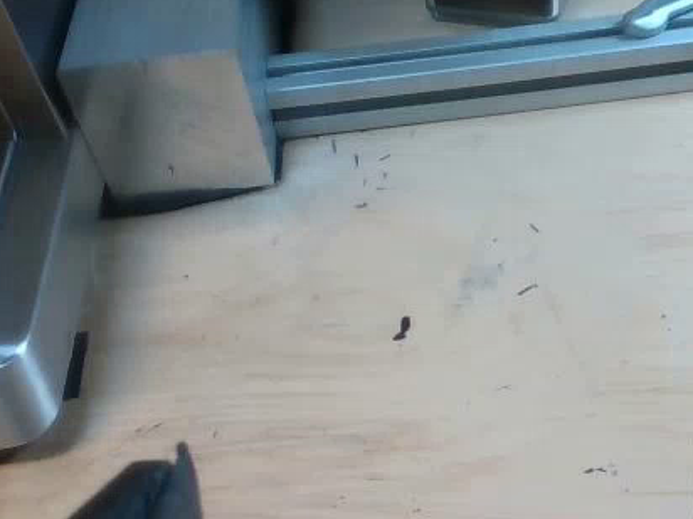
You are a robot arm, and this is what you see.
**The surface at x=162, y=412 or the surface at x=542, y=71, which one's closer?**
surface at x=162, y=412

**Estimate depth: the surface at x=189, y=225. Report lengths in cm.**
50.6

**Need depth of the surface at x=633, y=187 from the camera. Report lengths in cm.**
47.0

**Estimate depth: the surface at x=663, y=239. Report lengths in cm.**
44.5

